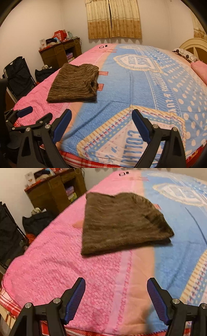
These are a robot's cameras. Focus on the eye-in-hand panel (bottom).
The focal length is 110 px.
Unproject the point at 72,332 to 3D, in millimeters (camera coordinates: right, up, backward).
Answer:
(-59, -139, -142)

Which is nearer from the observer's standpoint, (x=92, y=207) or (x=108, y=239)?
(x=108, y=239)

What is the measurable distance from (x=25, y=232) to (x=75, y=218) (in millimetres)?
1579

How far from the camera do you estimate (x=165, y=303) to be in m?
0.06

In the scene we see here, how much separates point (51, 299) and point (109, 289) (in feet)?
0.37

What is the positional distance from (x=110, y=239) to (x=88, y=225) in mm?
61

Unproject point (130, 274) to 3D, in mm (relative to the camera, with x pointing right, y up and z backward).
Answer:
(49, -41, -186)

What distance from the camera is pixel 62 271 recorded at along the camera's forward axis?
0.687ft

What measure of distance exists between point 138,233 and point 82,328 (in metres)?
0.22

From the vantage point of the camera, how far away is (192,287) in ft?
0.45

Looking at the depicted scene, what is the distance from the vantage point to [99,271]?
0.20 m

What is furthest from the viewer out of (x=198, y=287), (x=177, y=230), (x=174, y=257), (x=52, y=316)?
(x=177, y=230)

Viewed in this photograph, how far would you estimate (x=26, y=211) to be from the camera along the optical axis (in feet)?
4.52

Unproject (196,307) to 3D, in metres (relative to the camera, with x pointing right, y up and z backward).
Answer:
(0.071, -0.045, -0.051)

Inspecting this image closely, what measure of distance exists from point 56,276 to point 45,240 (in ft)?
0.49

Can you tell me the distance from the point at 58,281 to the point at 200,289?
280 millimetres

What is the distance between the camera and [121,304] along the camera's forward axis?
0.16m

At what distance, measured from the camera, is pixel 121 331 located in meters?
0.13

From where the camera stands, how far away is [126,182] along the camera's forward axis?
0.58 meters

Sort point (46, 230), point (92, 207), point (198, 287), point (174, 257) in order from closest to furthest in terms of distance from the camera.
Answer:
point (198, 287) < point (174, 257) < point (92, 207) < point (46, 230)

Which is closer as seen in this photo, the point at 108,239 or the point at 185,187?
the point at 108,239

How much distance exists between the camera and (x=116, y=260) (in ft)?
0.68

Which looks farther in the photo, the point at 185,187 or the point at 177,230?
the point at 185,187
